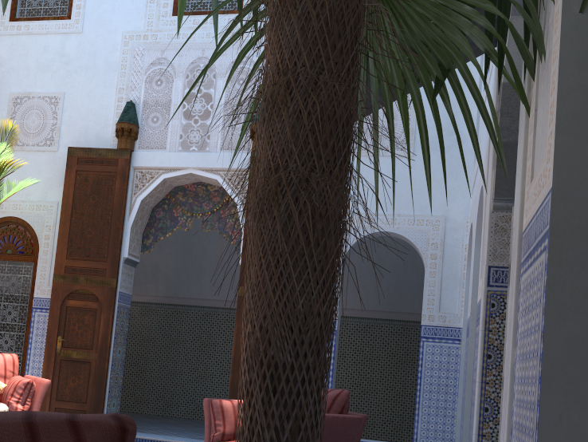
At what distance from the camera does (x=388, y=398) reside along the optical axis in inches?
296

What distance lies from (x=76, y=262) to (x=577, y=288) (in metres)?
5.11

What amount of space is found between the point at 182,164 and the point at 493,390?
147 inches

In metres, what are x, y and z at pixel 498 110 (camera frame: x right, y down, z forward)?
(0.92, -0.49, 3.30)

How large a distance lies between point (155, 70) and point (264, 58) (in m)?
5.42

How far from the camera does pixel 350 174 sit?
1094 millimetres

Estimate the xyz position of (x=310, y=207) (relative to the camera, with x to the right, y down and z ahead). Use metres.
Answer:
(0.02, -0.02, 0.99)

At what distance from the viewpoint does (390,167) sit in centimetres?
572

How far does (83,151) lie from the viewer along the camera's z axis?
6.14 metres

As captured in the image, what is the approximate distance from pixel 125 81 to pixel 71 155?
0.82 m

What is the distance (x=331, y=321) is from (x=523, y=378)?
0.90m

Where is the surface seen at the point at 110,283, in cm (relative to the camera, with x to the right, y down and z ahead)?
(-157, 53, 587)

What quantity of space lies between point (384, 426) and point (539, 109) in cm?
610

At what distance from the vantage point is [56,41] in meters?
6.58

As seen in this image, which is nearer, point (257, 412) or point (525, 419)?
point (257, 412)

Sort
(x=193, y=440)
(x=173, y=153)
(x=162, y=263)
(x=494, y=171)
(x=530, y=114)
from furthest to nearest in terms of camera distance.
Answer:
(x=162, y=263) > (x=173, y=153) > (x=193, y=440) > (x=494, y=171) > (x=530, y=114)

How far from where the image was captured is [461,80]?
577 cm

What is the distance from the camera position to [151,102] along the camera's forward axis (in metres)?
6.25

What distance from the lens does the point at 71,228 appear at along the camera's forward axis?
6.01 m

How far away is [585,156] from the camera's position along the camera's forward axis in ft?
5.00

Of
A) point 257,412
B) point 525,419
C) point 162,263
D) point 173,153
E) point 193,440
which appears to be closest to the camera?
point 257,412

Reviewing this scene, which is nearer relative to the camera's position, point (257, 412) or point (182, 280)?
point (257, 412)

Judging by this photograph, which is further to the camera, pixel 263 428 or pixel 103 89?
pixel 103 89
